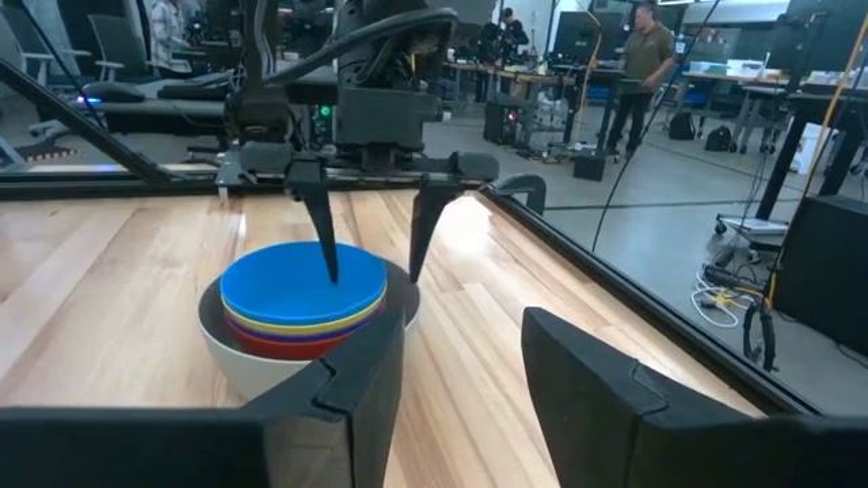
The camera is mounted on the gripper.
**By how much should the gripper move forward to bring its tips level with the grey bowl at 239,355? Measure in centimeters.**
Close to 12 centimeters.

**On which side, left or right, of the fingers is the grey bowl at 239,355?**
For the grey bowl at 239,355, it's left.

